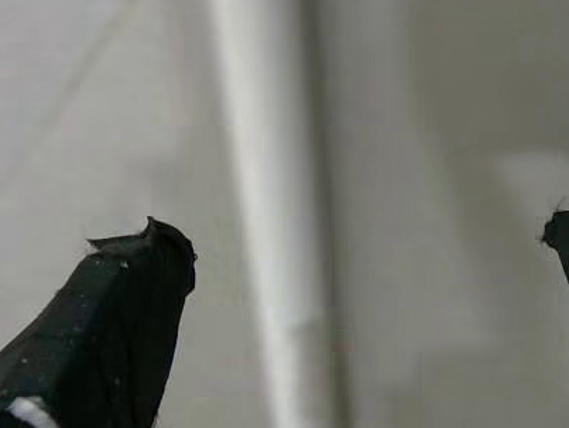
Looking through the camera, pixel column 26, row 359 is about 6.8 centimeters away.
In camera coordinates, pixel column 120, row 317 has a depth of 7.7 centimeters.
The z-distance from the camera to pixel column 143, row 310 is 8.3 centimeters.
